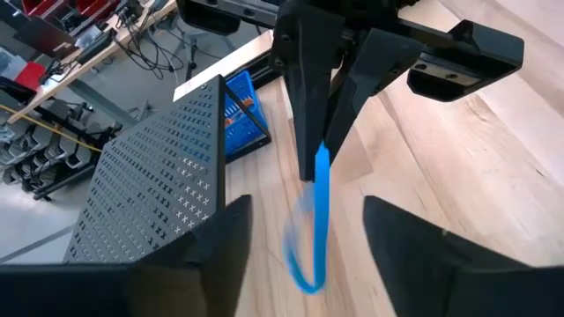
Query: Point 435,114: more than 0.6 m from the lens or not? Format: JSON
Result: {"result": false}
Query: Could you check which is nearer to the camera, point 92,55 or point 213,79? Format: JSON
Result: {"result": "point 213,79"}
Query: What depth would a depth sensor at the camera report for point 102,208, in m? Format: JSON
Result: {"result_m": 0.327}
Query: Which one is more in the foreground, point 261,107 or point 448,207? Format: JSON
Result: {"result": "point 448,207"}
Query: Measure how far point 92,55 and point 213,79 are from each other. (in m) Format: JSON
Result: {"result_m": 1.768}
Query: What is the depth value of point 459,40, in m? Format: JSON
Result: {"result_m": 0.145}
